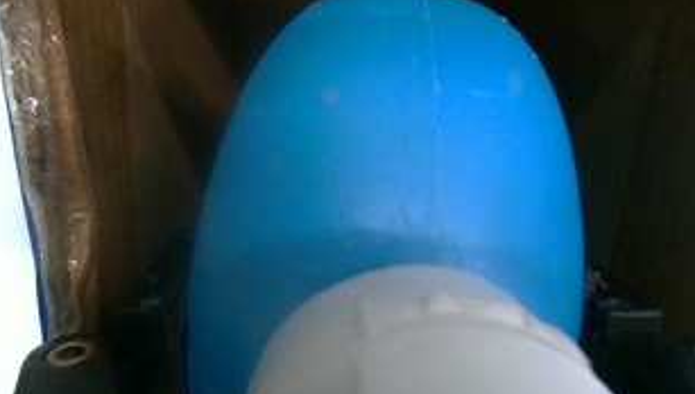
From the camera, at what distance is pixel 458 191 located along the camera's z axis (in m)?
0.063

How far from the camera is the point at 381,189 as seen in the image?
0.061m

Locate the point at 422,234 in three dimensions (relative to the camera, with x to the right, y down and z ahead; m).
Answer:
(0.009, 0.005, 0.062)

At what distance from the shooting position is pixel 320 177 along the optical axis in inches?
2.43

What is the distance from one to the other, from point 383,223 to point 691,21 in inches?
2.66

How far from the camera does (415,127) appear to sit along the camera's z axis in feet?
0.205

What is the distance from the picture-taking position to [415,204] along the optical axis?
6.2 centimetres

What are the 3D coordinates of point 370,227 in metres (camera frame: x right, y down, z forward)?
(0.003, 0.004, 0.061)

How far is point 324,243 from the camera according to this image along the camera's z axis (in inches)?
2.43

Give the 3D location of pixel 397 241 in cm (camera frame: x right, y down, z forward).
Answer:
(0.6, 0.6, 6.1)

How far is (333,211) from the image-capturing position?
0.061 metres

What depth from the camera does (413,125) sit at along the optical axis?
0.205ft

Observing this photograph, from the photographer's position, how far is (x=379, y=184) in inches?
2.41
